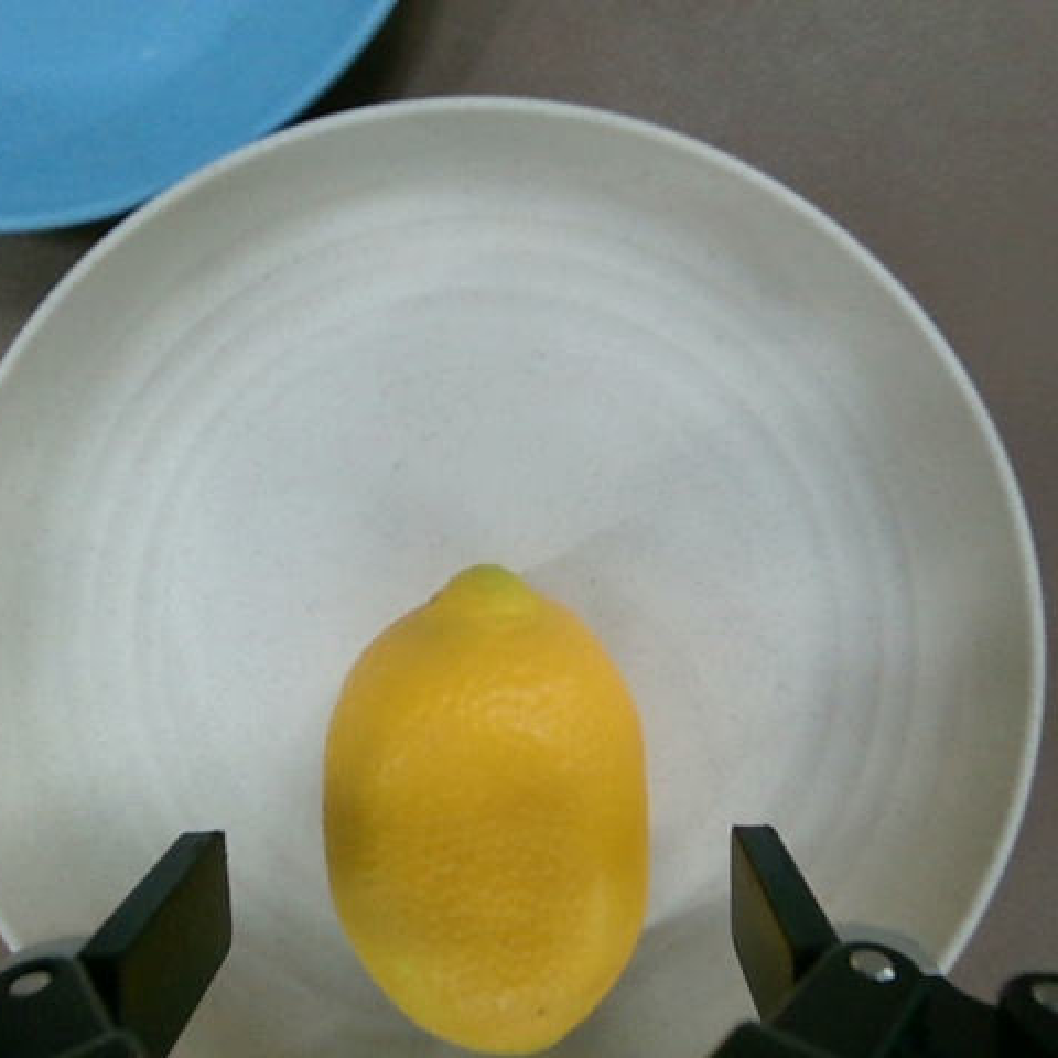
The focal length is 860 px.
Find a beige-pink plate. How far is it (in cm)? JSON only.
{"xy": [752, 417], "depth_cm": 17.7}
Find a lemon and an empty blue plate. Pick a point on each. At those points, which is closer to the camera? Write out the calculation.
Lemon: pixel (486, 807), depth: about 14.4 cm
Empty blue plate: pixel (27, 91), depth: about 17.9 cm
Compare the depths: 14.4 < 17.9
Answer: lemon
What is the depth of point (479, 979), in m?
0.144
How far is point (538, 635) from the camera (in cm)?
15.2
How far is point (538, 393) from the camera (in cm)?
17.9
